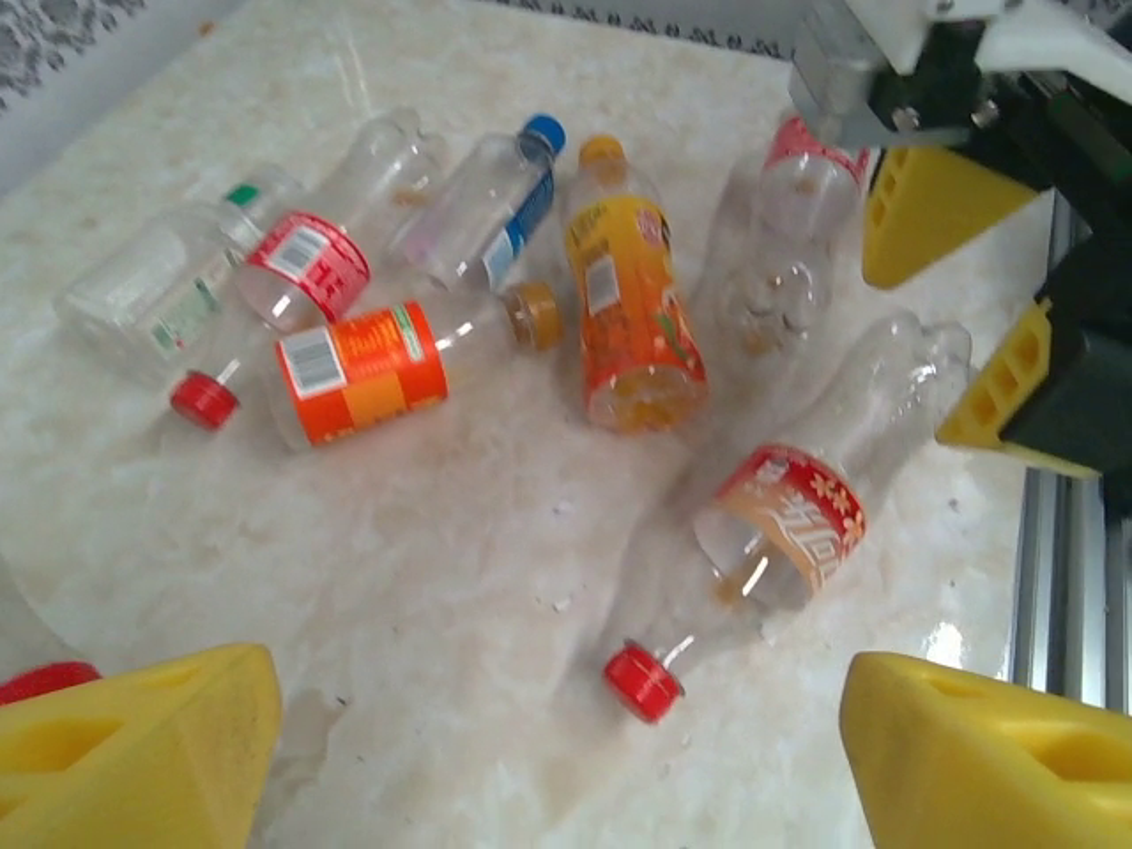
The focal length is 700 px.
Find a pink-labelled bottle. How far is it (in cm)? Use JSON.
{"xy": [749, 556], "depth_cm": 29.3}
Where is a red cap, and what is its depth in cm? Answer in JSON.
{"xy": [646, 688], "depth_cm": 27.2}
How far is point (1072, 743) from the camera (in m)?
0.070
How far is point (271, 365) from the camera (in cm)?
34.3
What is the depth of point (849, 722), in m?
0.092
